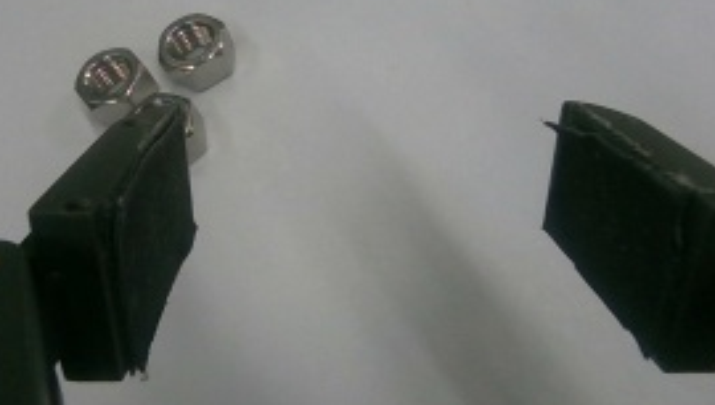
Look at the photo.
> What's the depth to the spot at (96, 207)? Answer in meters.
0.068 m
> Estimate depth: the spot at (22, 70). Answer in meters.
0.187 m
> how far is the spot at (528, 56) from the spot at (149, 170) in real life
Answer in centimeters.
12.3 cm
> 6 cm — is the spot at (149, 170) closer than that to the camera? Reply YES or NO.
NO
